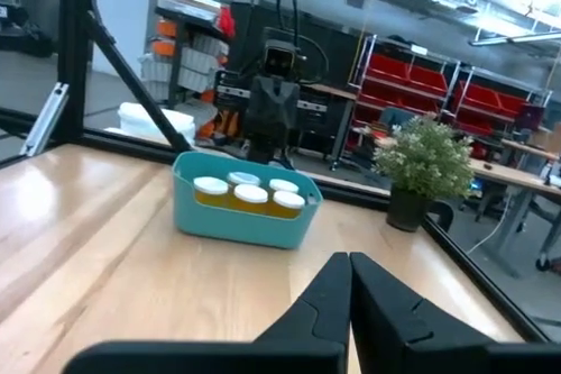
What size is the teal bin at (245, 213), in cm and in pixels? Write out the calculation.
Physical size ≈ 18.3 cm
Edges: (173, 187), (314, 214)
Size in the image = √((314 - 173)² + (214 - 187)²) = 144 px
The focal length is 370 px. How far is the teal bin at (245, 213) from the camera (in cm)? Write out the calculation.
Distance = focal length × physical size / size in the image = 370 × 18.3 / 144 = 47.0 cm
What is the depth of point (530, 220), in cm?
374.1
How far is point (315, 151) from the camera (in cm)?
423.8
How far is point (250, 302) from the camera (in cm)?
38.1
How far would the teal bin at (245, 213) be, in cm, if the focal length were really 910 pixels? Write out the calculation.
Distance = focal length × physical size / size in the image = 910 × 18.3 / 144 = 115.6 cm
